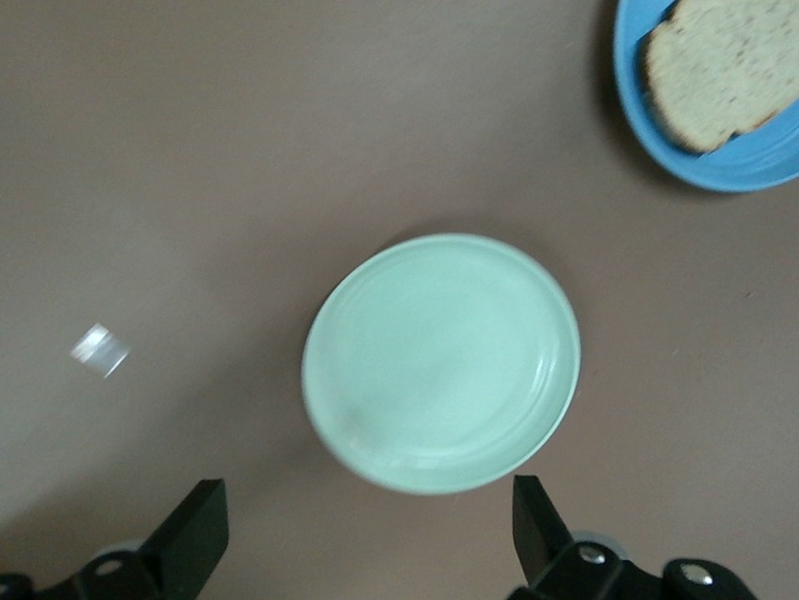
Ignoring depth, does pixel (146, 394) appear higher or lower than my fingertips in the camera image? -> In the camera image, pixel (146, 394) appears higher than the fingertips.
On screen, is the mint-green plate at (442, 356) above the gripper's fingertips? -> Yes.
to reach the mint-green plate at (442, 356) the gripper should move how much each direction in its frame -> Estimate: 3.9cm to the right, 0.6cm up and 20.0cm forward.
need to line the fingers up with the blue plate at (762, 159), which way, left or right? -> Right, that's it.
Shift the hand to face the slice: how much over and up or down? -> I'd say 21.4cm to the right and 20.5cm up.
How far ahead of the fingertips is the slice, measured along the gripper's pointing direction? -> Approximately 16.4cm.
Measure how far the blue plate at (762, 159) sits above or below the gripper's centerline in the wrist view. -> 14.8cm up relative to the gripper axis.
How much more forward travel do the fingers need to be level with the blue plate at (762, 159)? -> 18.5cm from the fingertips.
